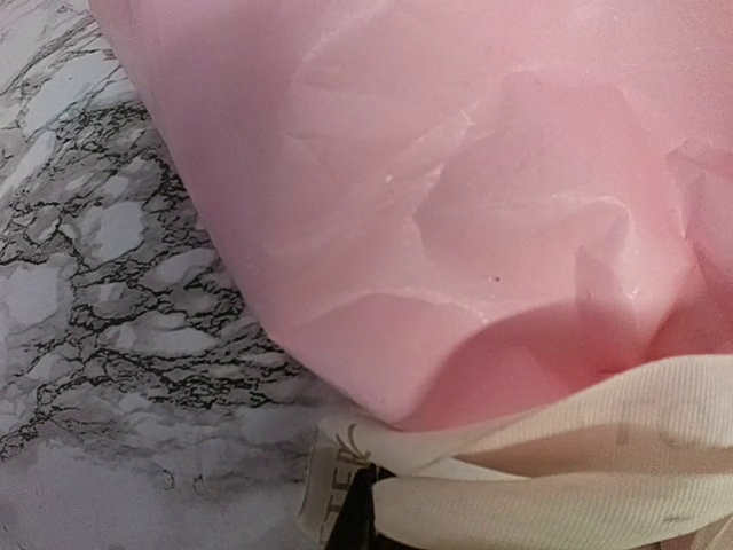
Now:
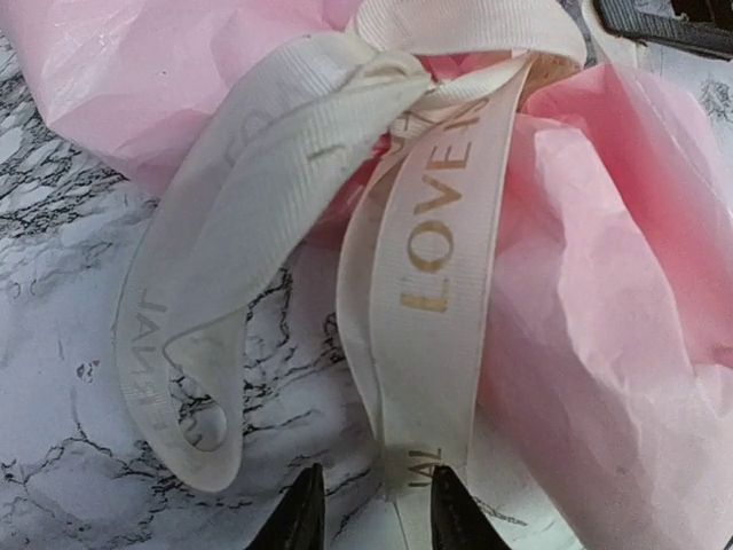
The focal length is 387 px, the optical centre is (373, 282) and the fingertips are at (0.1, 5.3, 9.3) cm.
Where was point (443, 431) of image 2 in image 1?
out of view
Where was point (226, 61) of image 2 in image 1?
[595, 290]
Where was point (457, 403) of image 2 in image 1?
out of view
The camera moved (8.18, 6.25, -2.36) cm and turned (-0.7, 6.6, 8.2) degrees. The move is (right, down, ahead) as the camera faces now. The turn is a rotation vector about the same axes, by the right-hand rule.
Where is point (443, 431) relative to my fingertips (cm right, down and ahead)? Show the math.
Match in image 1: out of view, so can't triangulate
Estimated depth ≈ 8.3 cm
Right of the camera ≈ 1.6 cm
Down from the camera ≈ 3.4 cm
Offset = (right, down, depth) - fingertips = (1.6, 3.4, 8.3) - (0.1, 5.3, 9.3) = (1.5, -1.9, -1.0) cm
Between the fingers? no
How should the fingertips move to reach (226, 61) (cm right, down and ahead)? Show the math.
Match in image 1: (595, 290)
Lens distortion: too large to triangulate
Estimated depth ≈ 9.9 cm
Right of the camera ≈ -4.5 cm
Down from the camera ≈ -6.8 cm
Offset = (right, down, depth) - fingertips = (-4.5, -6.8, 9.9) - (0.1, 5.3, 9.3) = (-4.6, -12.1, 0.6) cm
Between the fingers? no
